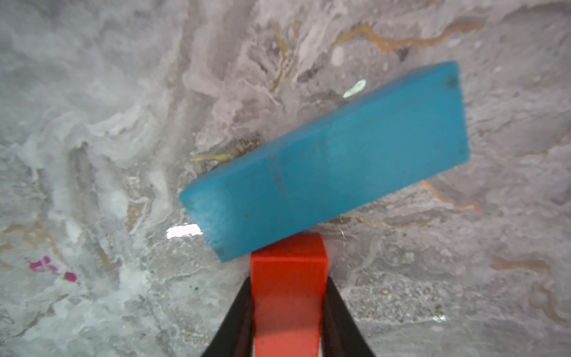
<question>Depth reading at the surface at (59, 225)?</question>
<answer>Roughly 8.5 centimeters.</answer>
<question>For this image, determine the depth of the surface at (499, 53).</question>
<answer>Roughly 6.6 centimeters.</answer>
<question>Is it the case that the surface at (182, 316) is closer to the camera than the surface at (171, 208)?</question>
<answer>Nope.</answer>
<question>Need to know the nearer one: the surface at (512, 334) or the surface at (286, 84).</question>
<answer>The surface at (286, 84).</answer>
